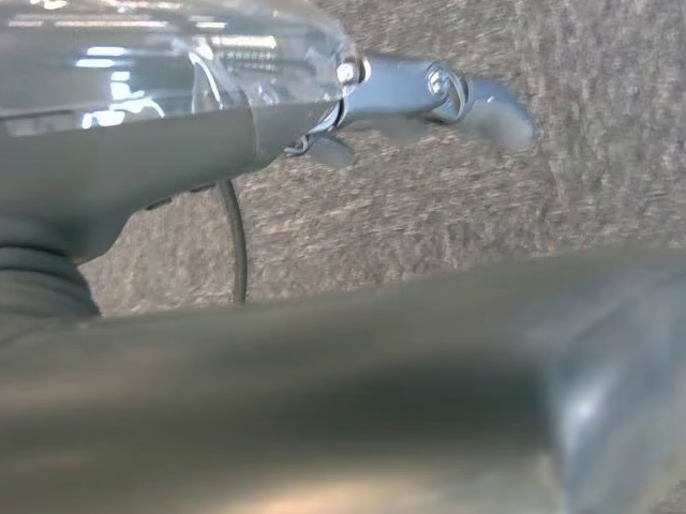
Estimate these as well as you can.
The nearer to the camera, of point (215, 276) and point (511, 49), is point (511, 49).
Between point (531, 175) and point (192, 226), the object deeper in the scene is point (192, 226).
From the lens, point (632, 228) is about 54 cm away.
Seen from the camera, point (610, 34) lies at a depth of 56 cm.
A straight line from point (531, 175) to point (610, 34) would be 20 cm long.
Seen from the camera, point (582, 35) lies at a depth of 57 cm.
The real-world distance between point (632, 228) and point (511, 49) is approximately 29 cm.
